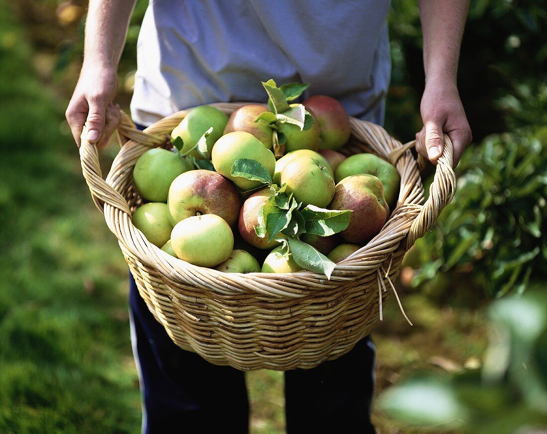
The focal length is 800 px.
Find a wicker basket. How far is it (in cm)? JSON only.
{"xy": [268, 299], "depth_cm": 85.1}
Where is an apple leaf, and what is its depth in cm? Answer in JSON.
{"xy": [324, 220], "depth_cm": 91.7}
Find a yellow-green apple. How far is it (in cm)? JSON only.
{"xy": [203, 196], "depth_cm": 94.9}
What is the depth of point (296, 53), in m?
1.024
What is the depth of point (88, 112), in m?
0.980
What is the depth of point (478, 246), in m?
1.271
